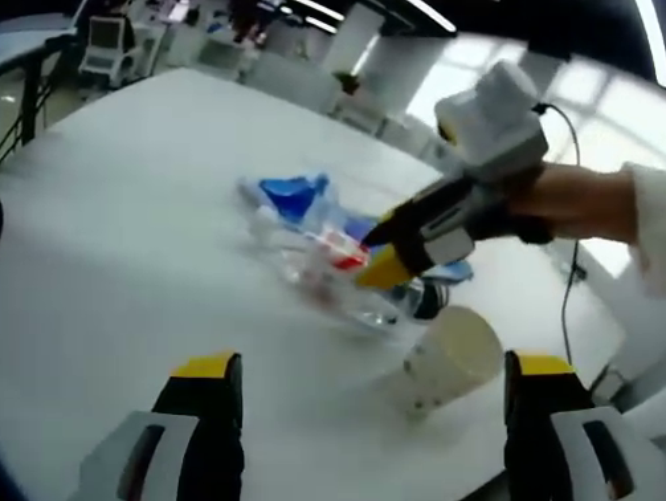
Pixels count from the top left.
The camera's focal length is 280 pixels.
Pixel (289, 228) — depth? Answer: 317 millimetres
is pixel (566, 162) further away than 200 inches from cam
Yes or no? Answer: no
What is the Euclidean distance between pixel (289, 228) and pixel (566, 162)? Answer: 2755 millimetres
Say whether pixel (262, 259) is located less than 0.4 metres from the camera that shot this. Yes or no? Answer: yes
